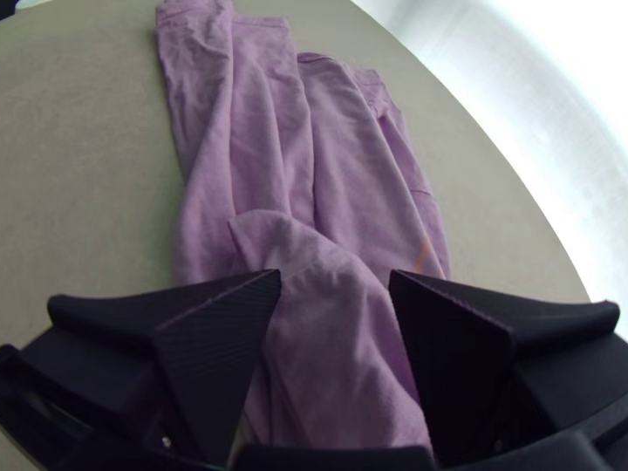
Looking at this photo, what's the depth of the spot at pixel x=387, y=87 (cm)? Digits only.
30
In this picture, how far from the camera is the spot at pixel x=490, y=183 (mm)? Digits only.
282
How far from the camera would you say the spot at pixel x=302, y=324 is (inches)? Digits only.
4
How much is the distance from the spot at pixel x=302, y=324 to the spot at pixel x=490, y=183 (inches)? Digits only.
11
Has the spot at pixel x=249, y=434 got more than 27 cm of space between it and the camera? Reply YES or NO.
NO
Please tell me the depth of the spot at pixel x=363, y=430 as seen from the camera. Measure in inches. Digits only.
4
